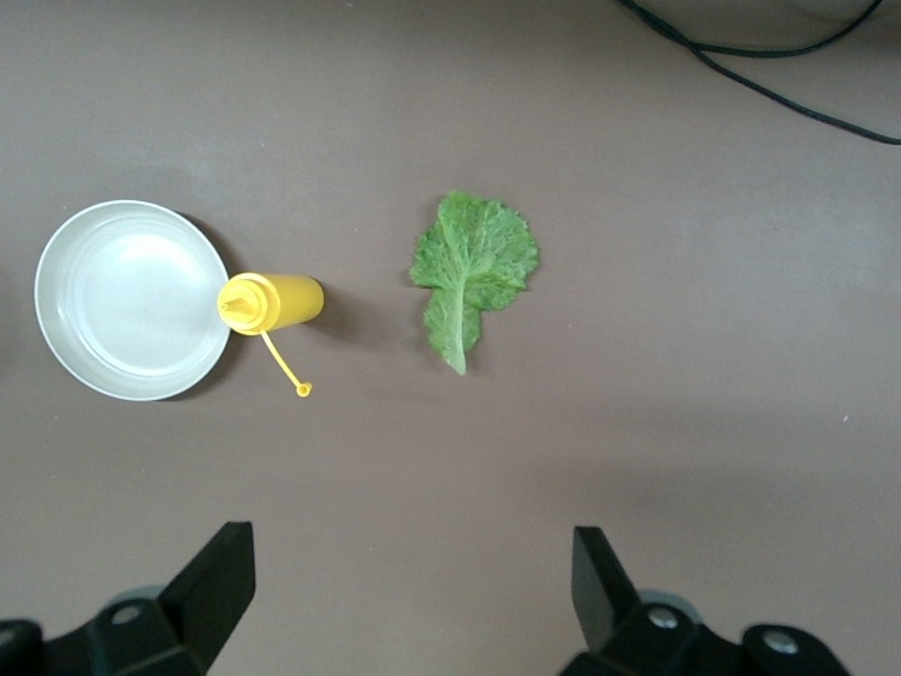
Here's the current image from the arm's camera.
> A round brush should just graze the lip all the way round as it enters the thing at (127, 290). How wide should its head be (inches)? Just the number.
7.2
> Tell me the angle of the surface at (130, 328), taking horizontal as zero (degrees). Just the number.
2
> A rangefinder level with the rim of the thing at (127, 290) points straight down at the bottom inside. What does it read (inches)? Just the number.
0.8
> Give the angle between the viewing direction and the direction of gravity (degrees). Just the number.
7
